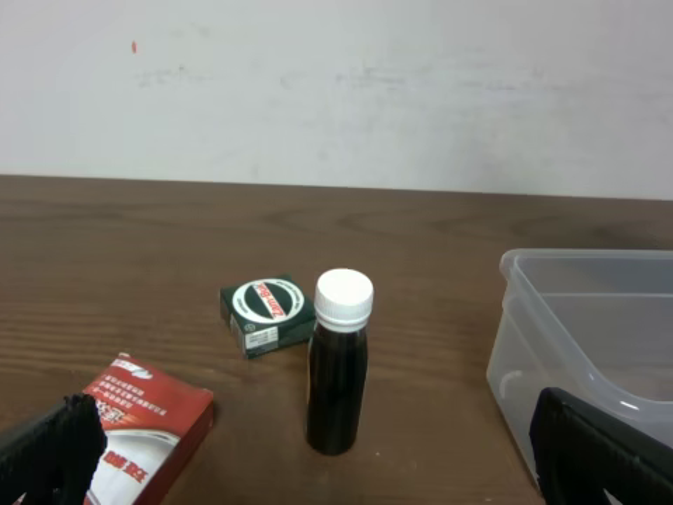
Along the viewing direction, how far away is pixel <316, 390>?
9.9 inches.
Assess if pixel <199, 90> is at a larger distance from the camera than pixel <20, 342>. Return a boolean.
True
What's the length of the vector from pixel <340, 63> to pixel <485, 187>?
10.2 inches.
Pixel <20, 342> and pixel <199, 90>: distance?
13.9 inches.
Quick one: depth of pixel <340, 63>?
21.3 inches.
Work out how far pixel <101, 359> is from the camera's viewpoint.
12.7 inches.
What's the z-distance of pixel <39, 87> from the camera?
21.0 inches.
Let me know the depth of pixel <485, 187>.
25.1 inches.
